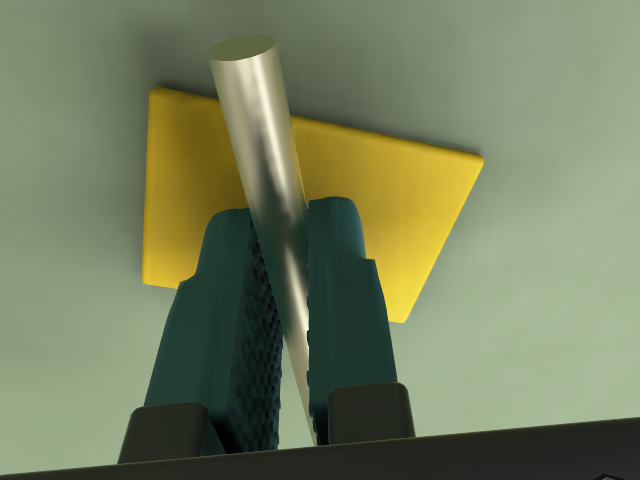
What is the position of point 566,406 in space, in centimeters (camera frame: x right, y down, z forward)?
(9.5, 6.4, 20.8)

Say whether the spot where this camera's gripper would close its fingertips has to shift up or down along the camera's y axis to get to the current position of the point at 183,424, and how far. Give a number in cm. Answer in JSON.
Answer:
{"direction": "down", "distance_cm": 2.0}

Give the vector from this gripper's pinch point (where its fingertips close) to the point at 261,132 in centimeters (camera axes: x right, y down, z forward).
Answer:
(-0.4, -2.5, -3.4)

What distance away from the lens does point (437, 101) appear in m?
0.127

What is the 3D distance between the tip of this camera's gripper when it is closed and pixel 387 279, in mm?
38

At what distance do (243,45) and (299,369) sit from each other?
0.083 m

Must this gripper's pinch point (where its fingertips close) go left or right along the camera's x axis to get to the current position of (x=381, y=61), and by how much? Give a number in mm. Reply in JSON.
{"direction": "right", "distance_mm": 20}

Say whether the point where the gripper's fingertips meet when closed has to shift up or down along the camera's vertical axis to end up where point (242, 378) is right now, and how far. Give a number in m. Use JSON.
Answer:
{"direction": "down", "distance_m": 0.017}

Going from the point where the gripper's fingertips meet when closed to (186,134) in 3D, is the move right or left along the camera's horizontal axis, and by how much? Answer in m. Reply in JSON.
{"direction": "left", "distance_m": 0.025}

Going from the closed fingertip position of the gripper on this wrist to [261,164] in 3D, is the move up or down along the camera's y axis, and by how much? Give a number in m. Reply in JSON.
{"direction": "up", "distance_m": 0.020}

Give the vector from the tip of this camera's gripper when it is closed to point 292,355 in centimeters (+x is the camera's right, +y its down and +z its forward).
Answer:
(-0.1, 2.4, 0.8)

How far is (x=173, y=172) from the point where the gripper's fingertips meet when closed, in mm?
38

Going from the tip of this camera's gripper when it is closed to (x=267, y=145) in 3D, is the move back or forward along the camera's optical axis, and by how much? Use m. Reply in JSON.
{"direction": "back", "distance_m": 0.032}

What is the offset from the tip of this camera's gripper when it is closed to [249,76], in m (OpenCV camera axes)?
(-0.006, -0.033, -0.041)

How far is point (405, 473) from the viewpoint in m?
0.061

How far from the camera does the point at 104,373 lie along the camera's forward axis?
0.623 feet

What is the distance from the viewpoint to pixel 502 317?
17.5 centimetres

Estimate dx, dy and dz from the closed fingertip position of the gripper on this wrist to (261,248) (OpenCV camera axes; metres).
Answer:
(-0.007, -0.004, -0.014)
